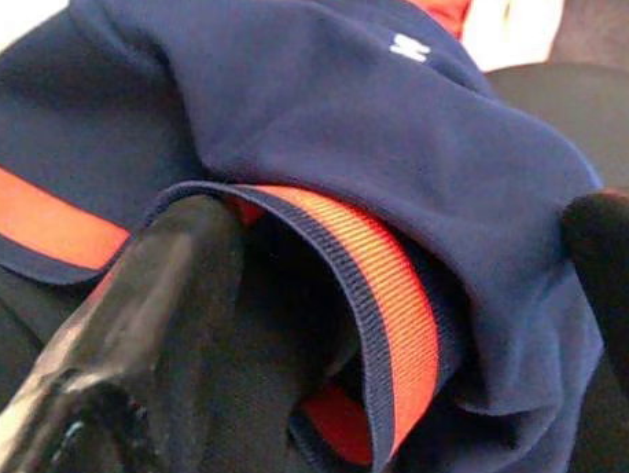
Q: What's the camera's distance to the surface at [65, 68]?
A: approx. 105 millimeters
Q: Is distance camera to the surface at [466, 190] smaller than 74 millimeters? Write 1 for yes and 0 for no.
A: 0
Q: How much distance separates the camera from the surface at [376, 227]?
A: approx. 93 millimeters
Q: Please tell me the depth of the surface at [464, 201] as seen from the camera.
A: approx. 101 millimeters
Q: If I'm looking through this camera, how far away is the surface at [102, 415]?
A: approx. 57 millimeters
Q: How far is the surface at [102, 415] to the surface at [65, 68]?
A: approx. 74 millimeters
